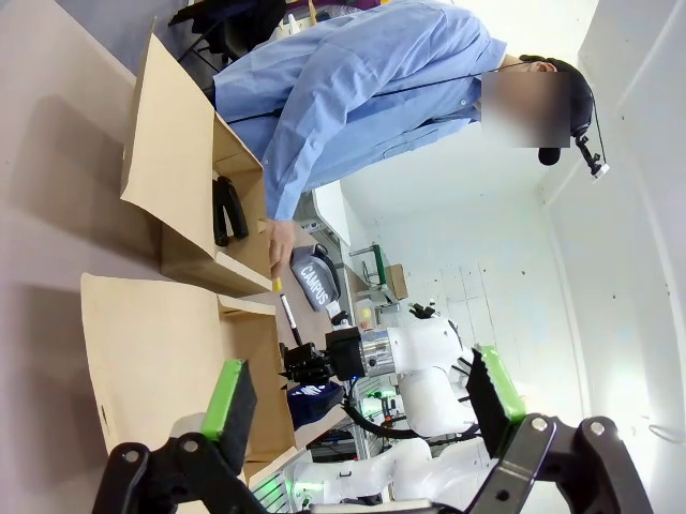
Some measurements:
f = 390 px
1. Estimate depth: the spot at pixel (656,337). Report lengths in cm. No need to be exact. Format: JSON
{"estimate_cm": 191}
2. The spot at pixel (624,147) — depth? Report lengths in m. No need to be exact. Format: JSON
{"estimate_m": 2.04}
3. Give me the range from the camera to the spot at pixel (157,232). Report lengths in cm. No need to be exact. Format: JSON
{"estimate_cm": 49}
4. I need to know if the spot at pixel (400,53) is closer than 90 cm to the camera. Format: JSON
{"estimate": true}
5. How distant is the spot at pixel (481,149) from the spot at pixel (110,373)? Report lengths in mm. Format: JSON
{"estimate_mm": 3318}
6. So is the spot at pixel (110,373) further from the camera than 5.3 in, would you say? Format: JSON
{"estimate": true}
